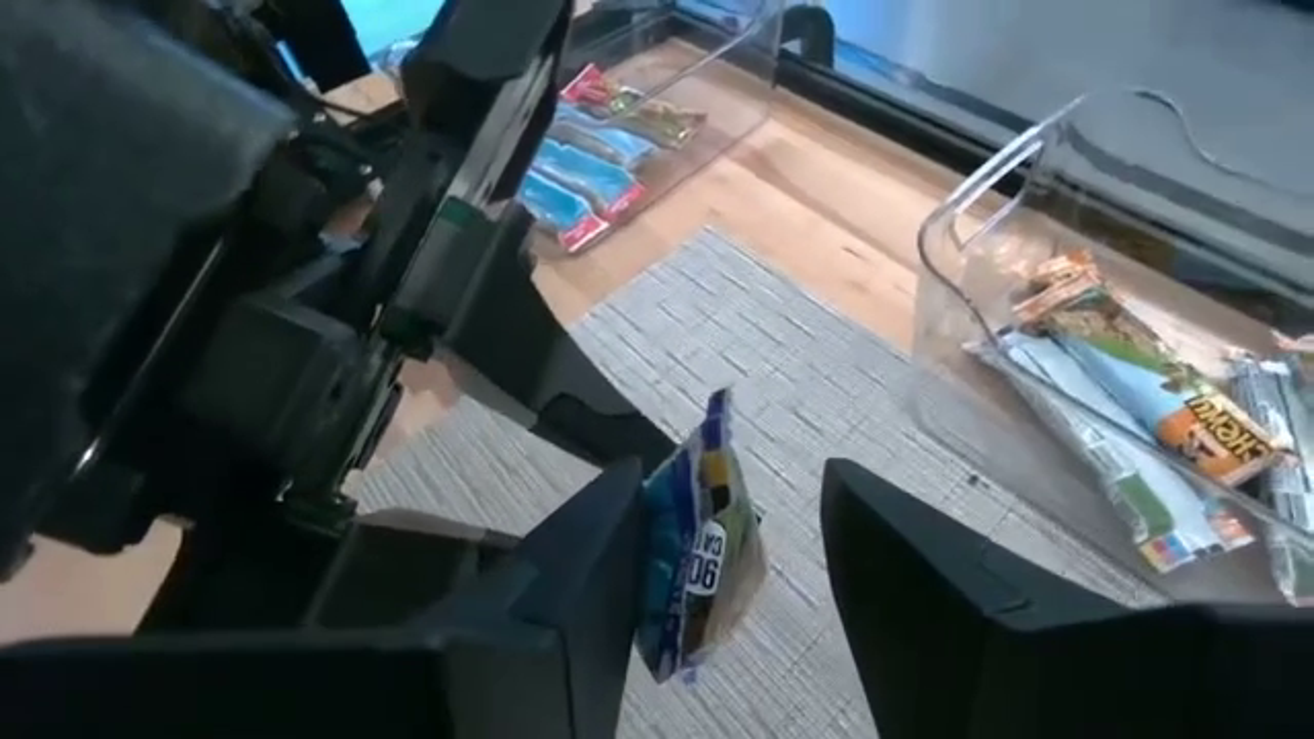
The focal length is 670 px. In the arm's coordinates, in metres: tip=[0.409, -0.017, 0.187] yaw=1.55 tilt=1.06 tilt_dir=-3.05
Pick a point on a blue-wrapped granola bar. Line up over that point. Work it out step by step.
Blue-wrapped granola bar: at (694, 538)
Going straight down, the gripper lands at: (734, 484)
Gap right in the picture ≈ -0.005 m
Gap up in the picture ≈ -0.013 m
Picture right, in the arm's axes = (cos(yaw), sin(yaw)) = (cos(1.55), sin(1.55)) = (0.021, 1.000)
Picture up, in the arm's axes = (-sin(yaw), cos(yaw)) = (-1.000, 0.021)
Move = gap right × picture right + gap up × picture up = -0.005 × (0.021, 1.000) + (-0.013) × (-1.000, 0.021) = (0.013, -0.005) m
Goal = tip + move = (0.409, -0.017) + (0.013, -0.005) = (0.422, -0.022) m
Length of the move = √(0.013² + (-0.005)²) = 0.014 m
Already lined up (within 0.02 m)? 0.014 < 0.02, so yes
